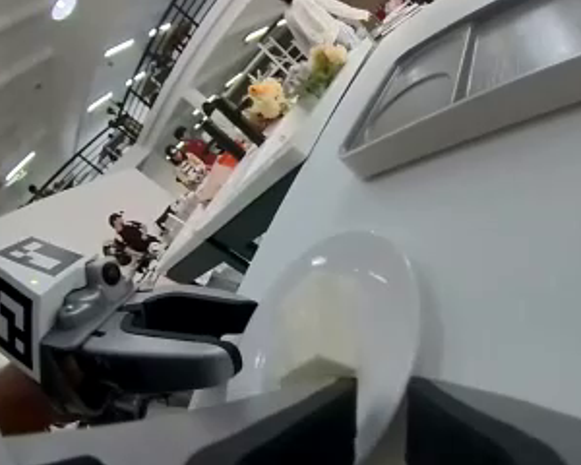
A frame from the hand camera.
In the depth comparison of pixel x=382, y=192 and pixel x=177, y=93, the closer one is pixel x=382, y=192.
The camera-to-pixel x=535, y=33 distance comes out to 15.1 cm.
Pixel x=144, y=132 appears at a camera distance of 640.4 cm.
